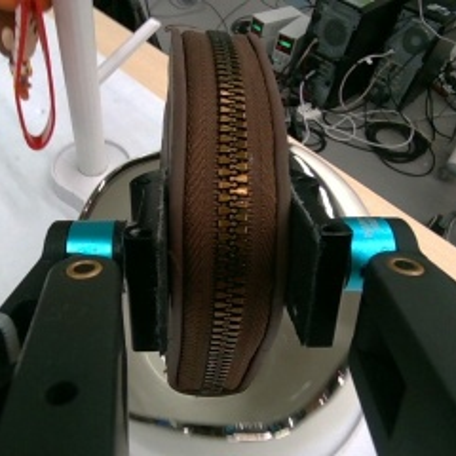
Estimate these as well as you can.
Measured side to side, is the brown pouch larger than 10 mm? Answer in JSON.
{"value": true}
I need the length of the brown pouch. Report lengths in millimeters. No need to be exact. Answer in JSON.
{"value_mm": 101}
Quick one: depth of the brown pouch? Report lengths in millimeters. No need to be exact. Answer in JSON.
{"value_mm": 93}
